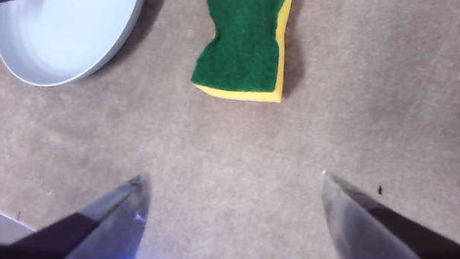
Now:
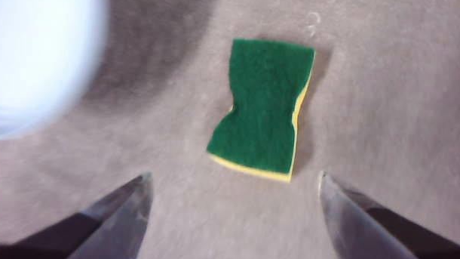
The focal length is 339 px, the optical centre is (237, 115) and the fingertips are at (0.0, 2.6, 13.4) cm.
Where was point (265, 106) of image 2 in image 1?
[243, 24]
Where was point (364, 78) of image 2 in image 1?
out of view
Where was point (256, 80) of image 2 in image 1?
out of view
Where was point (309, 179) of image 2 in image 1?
[302, 98]
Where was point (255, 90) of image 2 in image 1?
[233, 11]
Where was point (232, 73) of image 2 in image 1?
out of view
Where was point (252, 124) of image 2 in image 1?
[233, 46]
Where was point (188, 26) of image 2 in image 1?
out of view
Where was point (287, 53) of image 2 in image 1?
out of view
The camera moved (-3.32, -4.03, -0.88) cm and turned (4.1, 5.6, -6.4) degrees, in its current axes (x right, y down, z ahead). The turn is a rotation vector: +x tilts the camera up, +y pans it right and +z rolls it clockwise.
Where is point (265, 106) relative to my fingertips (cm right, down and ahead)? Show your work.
Match in image 1: (243, 24)
Lens distortion: small
With the camera's turn undone = (243, 24) rotated by (-4.1, -5.6, 6.4) degrees = (219, 49)
Shift in y = 49 - 106 = -57 px
Pixels from centre = 49 - 115 = -66 px
Depth = (focal length * move down - pixels from centre * move ahead) / shift = (339 * (-4.03) - (-66) * (-0.88)) / (-57) = (-1366.17 - 58.08) / (-57) = -1424.25 / (-57) = 25.0 cm
Right of the camera = (x - centre x) * depth / focal length = (265 - 237) * 25.0 / 339 = 2.1 cm
Down from the camera = (y - centre y) * depth / focal length = (106 - 115) * 25.0 / 339 = -0.7 cm
Offset = (right, down, depth) - fingertips = (2.1, -0.7, 25.0) - (0.0, 2.6, 13.4) = (2.1, -3.3, 11.6) cm
Between the fingers? no
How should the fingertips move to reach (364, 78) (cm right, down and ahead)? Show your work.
Match in image 1: out of view, so can't triangulate
Depth by eye ~ 27.0 cm
Right of the camera = (x - centre x) * depth / focal length = (364 - 237) * 27.0 / 339 = 10.1 cm
Down from the camera = (y - centre y) * depth / focal length = (78 - 115) * 27.0 / 339 = -2.9 cm
Offset = (right, down, depth) - fingertips = (10.1, -2.9, 27.0) - (0.0, 2.6, 13.4) = (10.1, -5.5, 13.6) cm
Between the fingers? no
